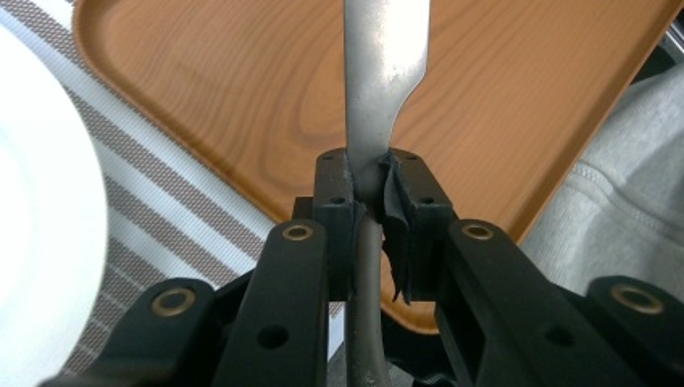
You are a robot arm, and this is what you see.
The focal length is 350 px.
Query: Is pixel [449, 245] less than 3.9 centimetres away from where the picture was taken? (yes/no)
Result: No
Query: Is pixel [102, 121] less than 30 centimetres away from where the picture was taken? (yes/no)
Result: Yes
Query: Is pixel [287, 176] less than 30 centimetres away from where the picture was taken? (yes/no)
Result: Yes
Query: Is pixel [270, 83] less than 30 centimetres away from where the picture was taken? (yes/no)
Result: Yes
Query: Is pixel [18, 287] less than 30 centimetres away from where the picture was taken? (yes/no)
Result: Yes
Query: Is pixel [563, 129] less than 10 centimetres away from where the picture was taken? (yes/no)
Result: No
